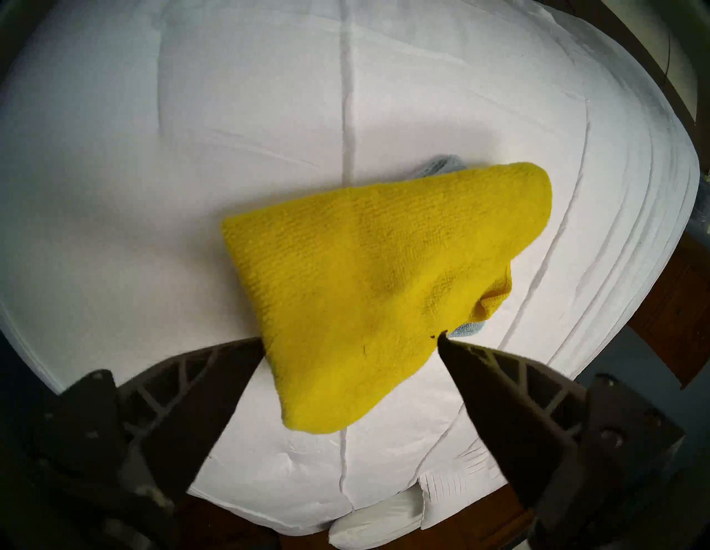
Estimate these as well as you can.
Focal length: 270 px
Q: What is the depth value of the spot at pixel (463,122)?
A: about 147 millimetres
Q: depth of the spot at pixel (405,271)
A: about 116 millimetres
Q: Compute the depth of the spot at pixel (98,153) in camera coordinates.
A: about 99 millimetres
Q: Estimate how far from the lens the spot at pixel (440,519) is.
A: about 892 millimetres
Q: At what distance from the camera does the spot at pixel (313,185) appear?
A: about 135 millimetres
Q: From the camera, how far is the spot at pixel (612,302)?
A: about 462 millimetres
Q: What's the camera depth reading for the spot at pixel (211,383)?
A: about 76 millimetres
